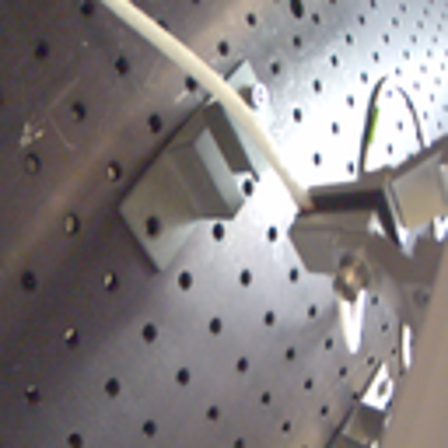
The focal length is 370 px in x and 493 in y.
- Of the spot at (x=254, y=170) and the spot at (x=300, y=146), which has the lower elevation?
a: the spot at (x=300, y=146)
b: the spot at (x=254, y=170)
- a: the spot at (x=300, y=146)
